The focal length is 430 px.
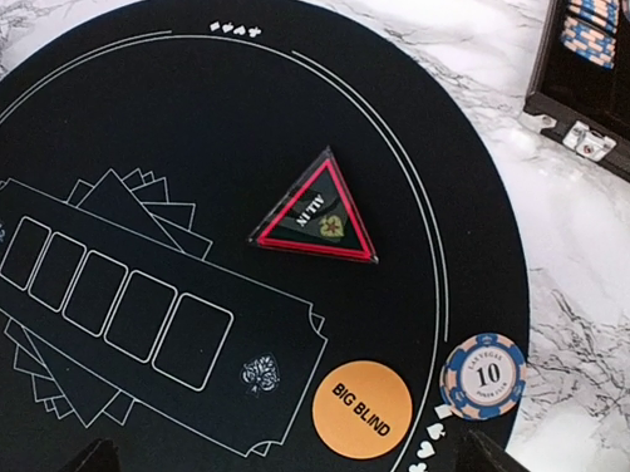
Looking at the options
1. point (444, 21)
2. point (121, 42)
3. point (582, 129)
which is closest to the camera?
point (582, 129)

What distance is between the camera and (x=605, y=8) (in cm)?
22.5

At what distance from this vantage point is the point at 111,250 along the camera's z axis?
0.790ft

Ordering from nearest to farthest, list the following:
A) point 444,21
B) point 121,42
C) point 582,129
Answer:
point 582,129, point 444,21, point 121,42

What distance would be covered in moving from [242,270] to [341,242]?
0.180 feet

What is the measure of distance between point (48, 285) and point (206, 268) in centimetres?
11.1

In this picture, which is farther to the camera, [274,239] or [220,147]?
[220,147]

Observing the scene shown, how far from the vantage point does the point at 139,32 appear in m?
0.296

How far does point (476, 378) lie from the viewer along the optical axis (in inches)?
7.28

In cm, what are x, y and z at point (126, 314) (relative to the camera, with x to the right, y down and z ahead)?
(-10.7, 4.5, 22.8)

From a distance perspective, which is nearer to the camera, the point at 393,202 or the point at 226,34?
the point at 393,202

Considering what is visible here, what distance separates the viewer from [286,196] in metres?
0.233

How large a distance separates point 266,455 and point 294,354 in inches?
2.14

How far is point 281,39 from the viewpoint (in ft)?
0.905

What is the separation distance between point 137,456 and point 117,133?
0.672 feet

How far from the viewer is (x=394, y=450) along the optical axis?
194 mm

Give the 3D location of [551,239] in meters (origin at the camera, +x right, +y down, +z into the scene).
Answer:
(0.133, 0.001, 0.220)

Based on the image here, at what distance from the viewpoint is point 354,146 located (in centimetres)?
24.5

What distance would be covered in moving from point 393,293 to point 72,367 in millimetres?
190

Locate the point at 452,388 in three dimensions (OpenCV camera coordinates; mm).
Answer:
(64, 69, 185)

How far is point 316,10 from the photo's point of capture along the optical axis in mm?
282

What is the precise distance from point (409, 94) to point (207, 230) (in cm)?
14.6

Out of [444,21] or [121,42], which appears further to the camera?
[121,42]
